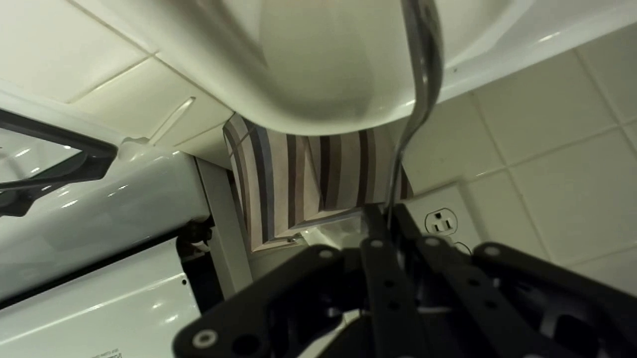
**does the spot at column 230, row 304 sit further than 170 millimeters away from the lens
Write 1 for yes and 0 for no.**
0

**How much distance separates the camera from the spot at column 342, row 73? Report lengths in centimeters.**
16.3 centimeters, roughly.

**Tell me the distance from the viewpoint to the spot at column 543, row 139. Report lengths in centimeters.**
The camera is 38.8 centimeters from the spot at column 543, row 139.

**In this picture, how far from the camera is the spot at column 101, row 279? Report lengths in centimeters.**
It's 37.7 centimeters away.

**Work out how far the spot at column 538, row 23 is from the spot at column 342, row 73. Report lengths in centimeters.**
Looks like 8.7 centimeters.

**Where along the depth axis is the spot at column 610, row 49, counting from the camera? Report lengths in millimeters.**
I'd estimate 379 millimeters.

